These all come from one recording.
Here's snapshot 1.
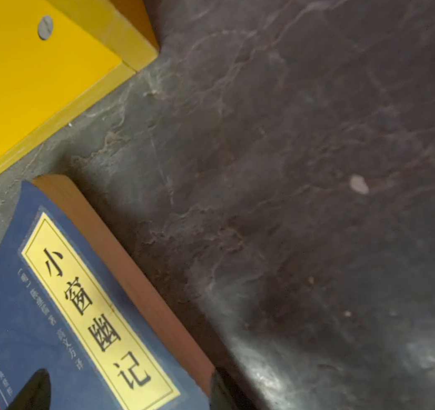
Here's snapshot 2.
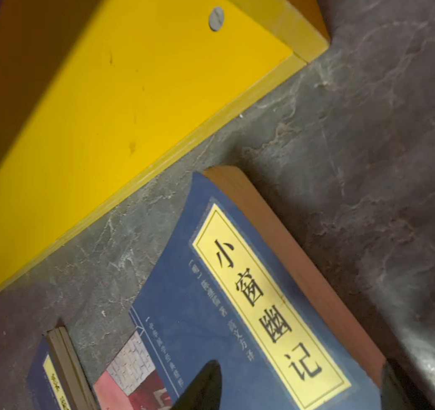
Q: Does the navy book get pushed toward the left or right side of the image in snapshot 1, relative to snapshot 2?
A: left
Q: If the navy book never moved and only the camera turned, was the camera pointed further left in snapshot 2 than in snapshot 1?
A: yes
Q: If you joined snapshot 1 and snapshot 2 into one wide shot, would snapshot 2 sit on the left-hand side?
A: yes
